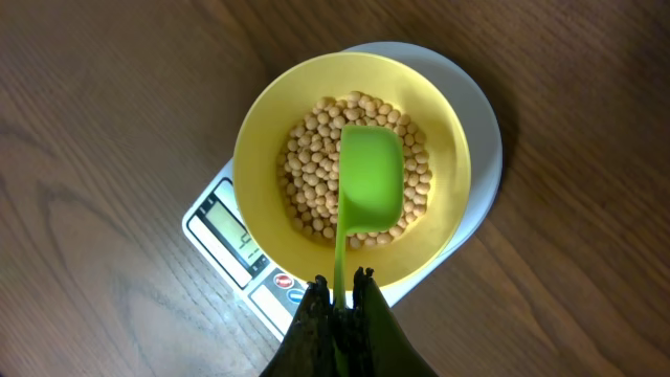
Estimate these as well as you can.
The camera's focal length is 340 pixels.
Seen from the camera, the surface at column 322, row 250 lies at a depth of 8.0 inches.
Seen from the camera, the surface at column 508, row 169 lies at a depth of 9.1 inches.
Seen from the camera, the surface at column 163, row 334 lies at a depth of 11.2 inches.
Seen from the camera, the surface at column 49, row 45 lies at a depth of 11.7 inches.
Seen from the camera, the surface at column 103, row 133 lies at a depth of 11.4 inches.
Seen from the camera, the surface at column 626, row 67 lies at a depth of 8.5 inches.
